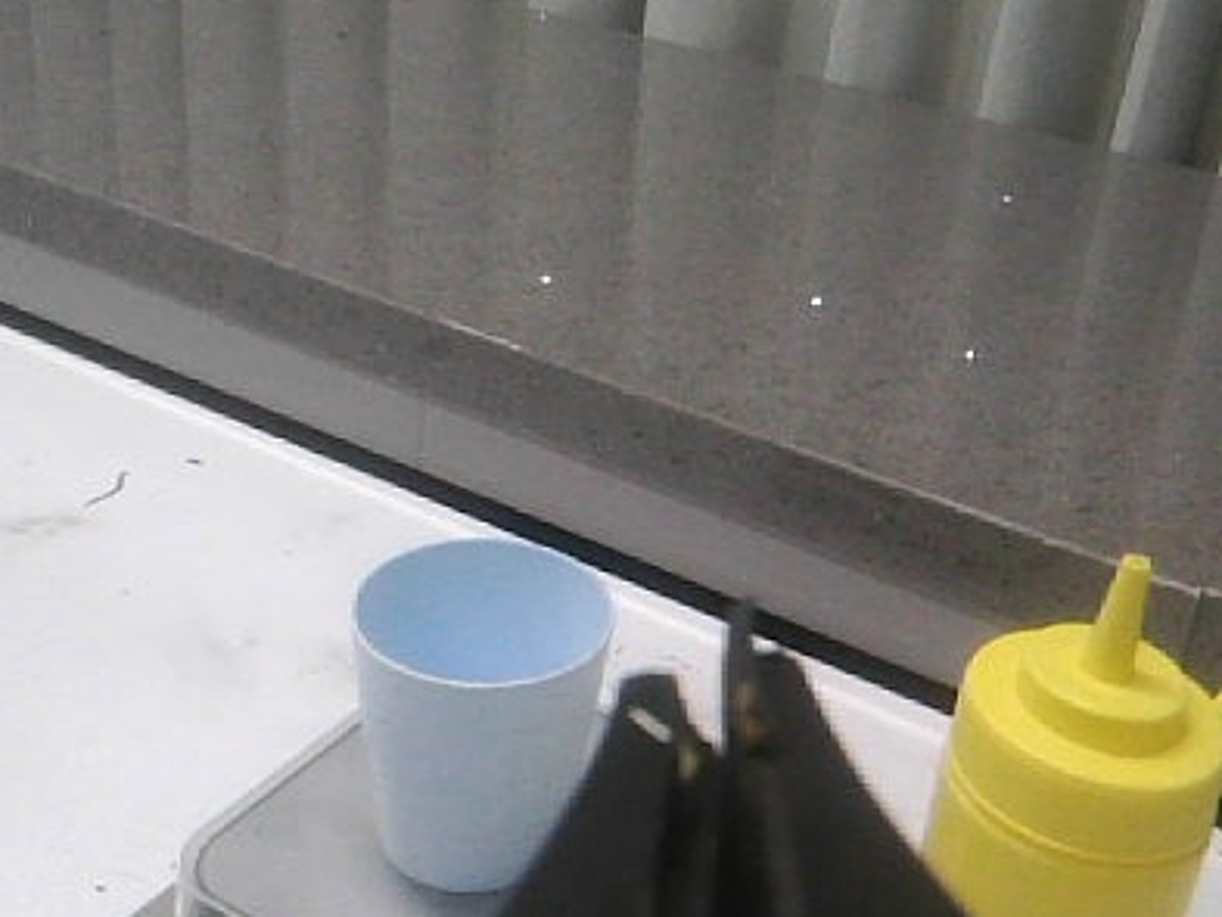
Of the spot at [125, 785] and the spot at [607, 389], the spot at [607, 389] is higher.
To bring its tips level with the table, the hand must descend 28.9 cm.
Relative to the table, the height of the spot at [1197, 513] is 9.4 cm.
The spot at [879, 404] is 9.5 cm above the table.
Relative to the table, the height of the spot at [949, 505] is 9.3 cm.
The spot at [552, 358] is 9.4 cm above the table.
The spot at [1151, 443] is 9.4 cm above the table.
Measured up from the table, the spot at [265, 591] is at 0.0 cm.
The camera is 36.4 cm above the table.
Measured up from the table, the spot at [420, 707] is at 11.1 cm.
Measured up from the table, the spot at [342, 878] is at 3.7 cm.
